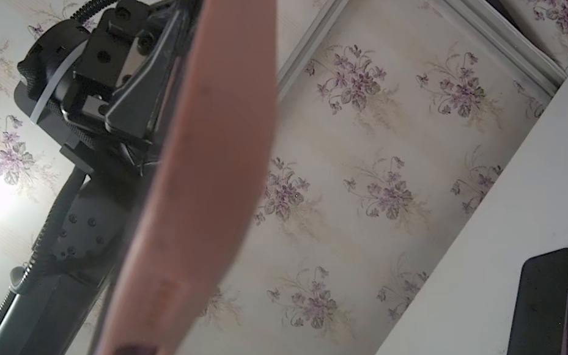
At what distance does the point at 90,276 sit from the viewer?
333mm

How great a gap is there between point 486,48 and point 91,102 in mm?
710

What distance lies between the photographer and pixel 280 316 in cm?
76.3

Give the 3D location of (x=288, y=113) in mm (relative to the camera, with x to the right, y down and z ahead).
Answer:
(7, -106, 723)

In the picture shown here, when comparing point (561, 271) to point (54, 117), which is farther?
point (561, 271)

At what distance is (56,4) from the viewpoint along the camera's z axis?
0.651 meters

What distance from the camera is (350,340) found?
2.561ft

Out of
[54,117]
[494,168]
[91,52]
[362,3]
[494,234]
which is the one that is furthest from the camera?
[494,168]

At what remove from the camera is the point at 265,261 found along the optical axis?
749 mm

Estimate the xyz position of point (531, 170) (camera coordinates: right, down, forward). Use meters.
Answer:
(0.379, -0.012, 0.641)

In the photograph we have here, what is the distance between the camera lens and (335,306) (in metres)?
0.772

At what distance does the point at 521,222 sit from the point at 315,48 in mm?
396

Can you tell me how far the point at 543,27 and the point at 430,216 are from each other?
352mm

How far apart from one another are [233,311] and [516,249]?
0.466 metres

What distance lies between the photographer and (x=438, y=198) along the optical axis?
0.769 metres

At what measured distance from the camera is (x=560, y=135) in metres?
0.630

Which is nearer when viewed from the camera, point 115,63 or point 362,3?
point 115,63

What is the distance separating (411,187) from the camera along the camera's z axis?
2.501 feet

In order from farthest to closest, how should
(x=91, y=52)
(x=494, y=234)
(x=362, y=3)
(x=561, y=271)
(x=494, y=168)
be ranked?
(x=494, y=168), (x=362, y=3), (x=494, y=234), (x=561, y=271), (x=91, y=52)

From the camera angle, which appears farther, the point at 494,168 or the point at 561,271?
the point at 494,168

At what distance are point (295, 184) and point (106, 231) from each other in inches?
17.80

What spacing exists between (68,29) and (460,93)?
2.193ft

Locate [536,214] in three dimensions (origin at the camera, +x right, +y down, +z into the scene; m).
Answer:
(0.350, 0.046, 0.582)
